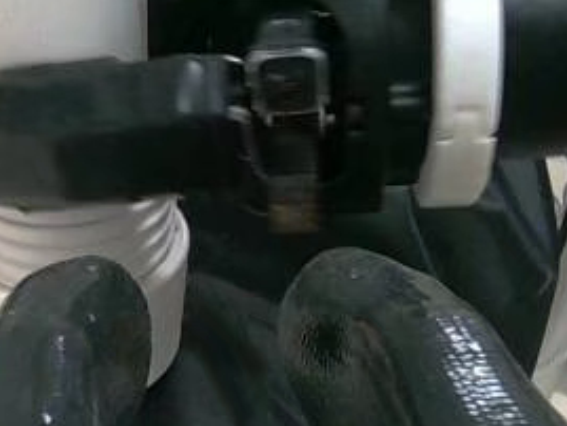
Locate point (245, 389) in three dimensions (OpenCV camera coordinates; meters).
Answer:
(-0.009, 0.041, 0.199)

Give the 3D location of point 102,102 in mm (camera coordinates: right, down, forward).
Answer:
(-29, -18, 134)

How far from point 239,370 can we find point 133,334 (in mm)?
117

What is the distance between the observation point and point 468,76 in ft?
0.474

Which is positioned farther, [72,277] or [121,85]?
[121,85]

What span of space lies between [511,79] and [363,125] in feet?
0.090

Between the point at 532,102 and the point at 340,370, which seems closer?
the point at 340,370

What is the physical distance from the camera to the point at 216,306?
0.222m

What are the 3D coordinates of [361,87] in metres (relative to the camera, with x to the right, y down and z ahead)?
(0.012, -0.020, 0.145)

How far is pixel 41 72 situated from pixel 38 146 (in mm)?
14

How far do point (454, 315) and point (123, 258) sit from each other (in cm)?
10.2

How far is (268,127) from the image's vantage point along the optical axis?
14.1cm

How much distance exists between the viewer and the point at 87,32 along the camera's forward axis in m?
0.144

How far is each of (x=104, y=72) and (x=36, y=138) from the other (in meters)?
0.015

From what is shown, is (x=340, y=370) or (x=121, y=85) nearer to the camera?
(x=340, y=370)

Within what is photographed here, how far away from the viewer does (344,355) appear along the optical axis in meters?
0.084

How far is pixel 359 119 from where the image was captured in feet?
0.483

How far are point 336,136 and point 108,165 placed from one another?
0.039 metres

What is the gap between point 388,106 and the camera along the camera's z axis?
14.7cm

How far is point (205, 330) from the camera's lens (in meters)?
0.214

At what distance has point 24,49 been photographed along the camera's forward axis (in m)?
0.144
